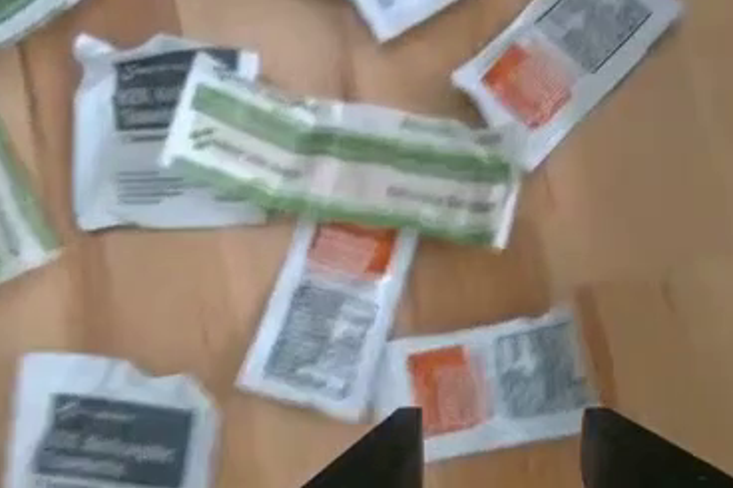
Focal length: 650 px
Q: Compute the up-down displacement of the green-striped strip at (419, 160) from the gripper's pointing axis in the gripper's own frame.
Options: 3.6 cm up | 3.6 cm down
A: 3.6 cm up
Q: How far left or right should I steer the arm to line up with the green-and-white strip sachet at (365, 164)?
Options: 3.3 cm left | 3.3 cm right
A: 3.3 cm left
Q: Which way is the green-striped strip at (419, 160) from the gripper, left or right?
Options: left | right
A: left
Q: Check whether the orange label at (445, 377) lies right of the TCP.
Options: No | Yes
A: No
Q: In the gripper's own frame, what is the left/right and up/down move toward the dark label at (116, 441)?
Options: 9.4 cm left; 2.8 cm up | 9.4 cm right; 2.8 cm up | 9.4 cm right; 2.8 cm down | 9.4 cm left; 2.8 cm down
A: 9.4 cm left; 2.8 cm down
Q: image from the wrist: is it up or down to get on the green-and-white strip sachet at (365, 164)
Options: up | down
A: up
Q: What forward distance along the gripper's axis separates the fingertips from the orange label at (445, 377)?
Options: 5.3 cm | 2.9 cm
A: 5.3 cm
